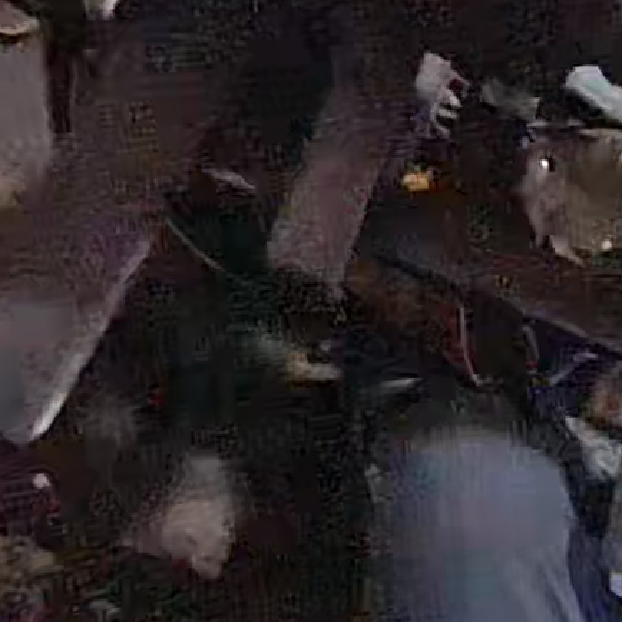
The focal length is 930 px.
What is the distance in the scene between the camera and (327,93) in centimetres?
52.7

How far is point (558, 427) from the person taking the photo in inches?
20.79

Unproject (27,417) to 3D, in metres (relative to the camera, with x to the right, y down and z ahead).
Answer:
(-0.143, 0.055, 0.493)

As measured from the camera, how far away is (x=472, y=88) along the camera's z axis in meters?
0.519

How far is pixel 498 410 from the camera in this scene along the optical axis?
539mm

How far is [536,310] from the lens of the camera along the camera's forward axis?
0.531 m

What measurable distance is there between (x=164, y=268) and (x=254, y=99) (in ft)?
0.346

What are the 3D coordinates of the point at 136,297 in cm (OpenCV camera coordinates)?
(-9.3, -0.7, 52.0)

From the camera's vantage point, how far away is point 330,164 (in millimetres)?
534

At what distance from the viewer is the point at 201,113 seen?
1.703 feet

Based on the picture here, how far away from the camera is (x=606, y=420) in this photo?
517 mm

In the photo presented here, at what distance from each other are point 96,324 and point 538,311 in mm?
245

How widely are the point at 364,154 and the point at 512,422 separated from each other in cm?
17.8

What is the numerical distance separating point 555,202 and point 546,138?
0.036 m

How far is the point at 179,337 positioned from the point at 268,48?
16.7 cm

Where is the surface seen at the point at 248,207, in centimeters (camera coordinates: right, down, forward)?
(-3.4, -5.9, 53.5)

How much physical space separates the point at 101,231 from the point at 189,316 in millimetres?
66

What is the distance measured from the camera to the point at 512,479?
21.03 inches
